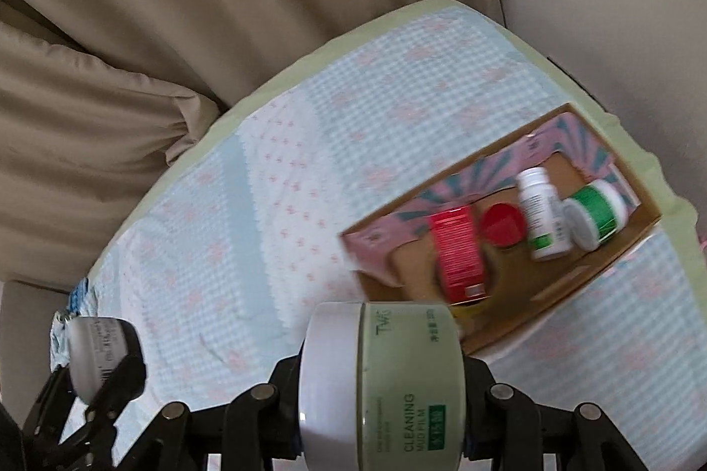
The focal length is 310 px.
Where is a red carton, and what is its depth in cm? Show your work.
Location: (456, 249)
Opposite edges: (437, 260), (480, 252)
Size in the image = sqrt((480 - 437)**2 + (260 - 252)**2) = 44 px
True size ~ 4.6 cm
Depth = focal length * true size / size in the image = 310 * 4.6 / 44 = 32.4 cm
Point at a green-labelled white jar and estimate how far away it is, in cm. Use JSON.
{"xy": [596, 215], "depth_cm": 26.8}
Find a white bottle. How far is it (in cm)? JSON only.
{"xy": [541, 215], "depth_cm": 31.3}
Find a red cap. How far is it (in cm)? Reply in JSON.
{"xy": [503, 226], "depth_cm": 33.7}
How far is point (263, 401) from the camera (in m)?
0.072
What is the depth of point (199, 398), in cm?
47.4
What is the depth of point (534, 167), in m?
0.361
